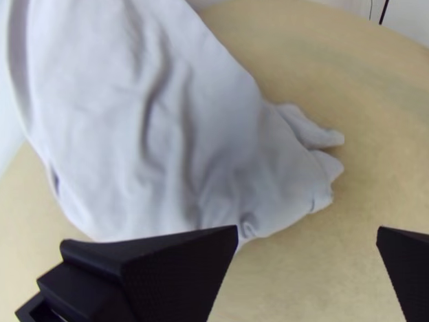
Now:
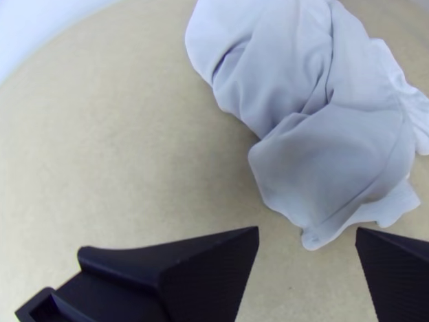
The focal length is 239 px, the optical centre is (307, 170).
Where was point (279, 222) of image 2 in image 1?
out of view
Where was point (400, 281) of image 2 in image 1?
on the gripper
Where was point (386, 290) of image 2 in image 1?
on the gripper
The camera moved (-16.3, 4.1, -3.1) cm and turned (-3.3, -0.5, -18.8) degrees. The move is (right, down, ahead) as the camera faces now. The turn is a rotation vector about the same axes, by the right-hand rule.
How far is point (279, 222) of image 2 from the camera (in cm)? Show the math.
Same point in image 1: out of view, so can't triangulate
Estimated depth ≈ 16.3 cm
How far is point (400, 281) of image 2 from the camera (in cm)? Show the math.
Same point in image 1: it moves with the camera, so can't triangulate
Estimated depth ≈ 6.5 cm
